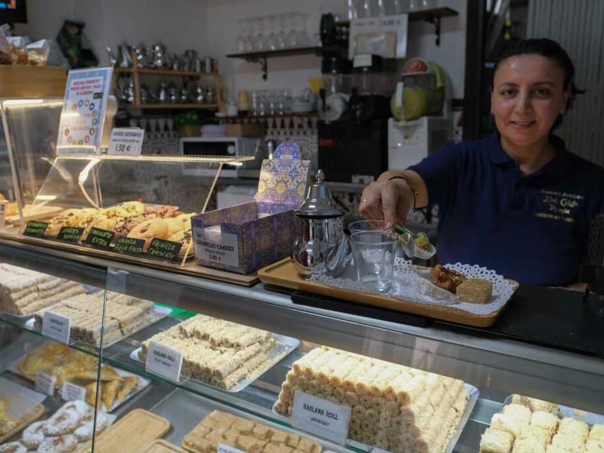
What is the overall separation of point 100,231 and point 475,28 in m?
3.29

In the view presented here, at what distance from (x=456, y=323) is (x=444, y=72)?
4076 millimetres

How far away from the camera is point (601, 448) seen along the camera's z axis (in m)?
1.19

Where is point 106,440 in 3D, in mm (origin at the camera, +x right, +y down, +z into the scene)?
(-724, 793, 1914)

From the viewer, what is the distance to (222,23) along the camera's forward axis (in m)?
6.13

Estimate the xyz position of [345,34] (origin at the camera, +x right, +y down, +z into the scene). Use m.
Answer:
(0.42, -1.83, 4.92)

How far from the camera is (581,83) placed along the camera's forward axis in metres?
3.13

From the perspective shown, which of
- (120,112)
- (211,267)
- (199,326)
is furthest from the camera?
(120,112)

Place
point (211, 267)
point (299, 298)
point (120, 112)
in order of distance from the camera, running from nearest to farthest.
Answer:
point (299, 298), point (211, 267), point (120, 112)

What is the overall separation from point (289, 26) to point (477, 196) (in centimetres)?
393

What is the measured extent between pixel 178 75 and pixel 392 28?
2.53m

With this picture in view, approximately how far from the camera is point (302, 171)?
5.11 ft

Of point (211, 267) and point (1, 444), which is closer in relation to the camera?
point (211, 267)

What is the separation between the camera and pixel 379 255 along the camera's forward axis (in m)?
1.14

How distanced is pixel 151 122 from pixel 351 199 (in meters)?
2.52

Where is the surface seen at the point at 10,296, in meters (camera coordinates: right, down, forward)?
(-1.14, 0.27, 2.02)

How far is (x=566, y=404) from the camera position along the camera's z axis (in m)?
0.90

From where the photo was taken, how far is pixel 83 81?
211 cm

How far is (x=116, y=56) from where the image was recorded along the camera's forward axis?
17.0 feet

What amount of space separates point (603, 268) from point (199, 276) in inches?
36.8

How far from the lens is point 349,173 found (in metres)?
4.40

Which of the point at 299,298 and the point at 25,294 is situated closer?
the point at 299,298

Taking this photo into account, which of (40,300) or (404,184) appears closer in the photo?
(404,184)
